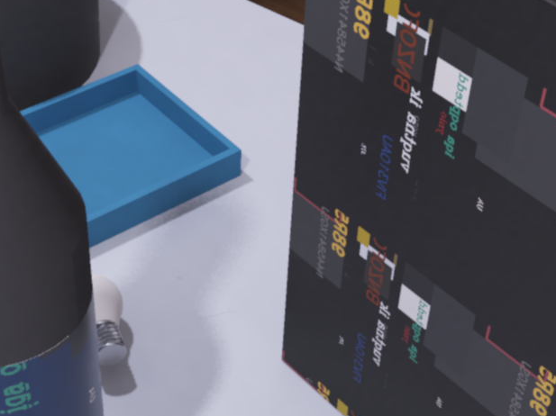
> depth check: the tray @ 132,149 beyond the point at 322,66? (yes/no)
yes
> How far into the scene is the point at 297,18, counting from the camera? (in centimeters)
247.9 centimetres
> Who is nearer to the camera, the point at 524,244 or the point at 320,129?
the point at 524,244
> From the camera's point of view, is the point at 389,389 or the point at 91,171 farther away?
the point at 91,171
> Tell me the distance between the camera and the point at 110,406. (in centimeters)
60.9 centimetres
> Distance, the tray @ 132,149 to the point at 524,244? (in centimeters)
35.8 centimetres
